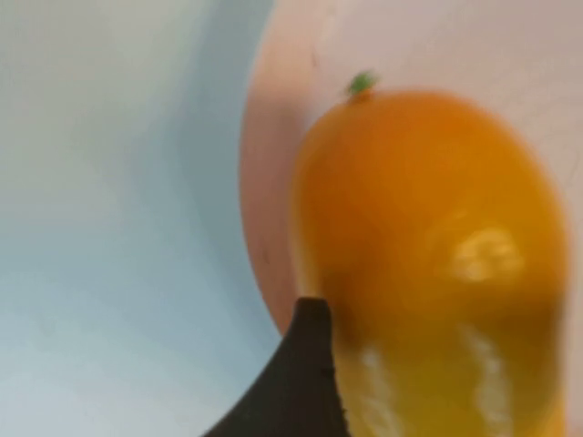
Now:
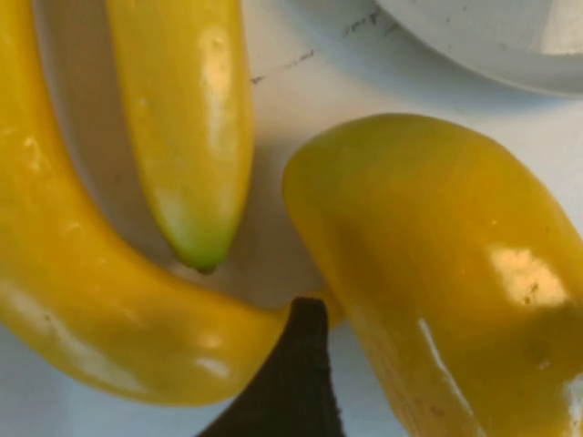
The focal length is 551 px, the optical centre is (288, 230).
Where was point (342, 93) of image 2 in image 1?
out of view
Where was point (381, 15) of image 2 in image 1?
out of view
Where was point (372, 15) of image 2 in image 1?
out of view
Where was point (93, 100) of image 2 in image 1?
out of view
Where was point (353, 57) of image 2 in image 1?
out of view
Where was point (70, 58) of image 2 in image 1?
out of view
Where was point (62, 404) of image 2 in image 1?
out of view
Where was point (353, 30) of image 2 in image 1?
out of view
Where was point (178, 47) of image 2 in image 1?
out of view
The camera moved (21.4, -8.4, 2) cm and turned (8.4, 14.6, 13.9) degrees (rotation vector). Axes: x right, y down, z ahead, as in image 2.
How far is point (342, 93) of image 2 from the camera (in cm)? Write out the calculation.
In image 1: out of view, so can't triangulate
Depth ≈ 17.9 cm
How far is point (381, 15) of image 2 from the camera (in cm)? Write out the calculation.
In image 1: out of view, so can't triangulate
Depth ≈ 17.9 cm
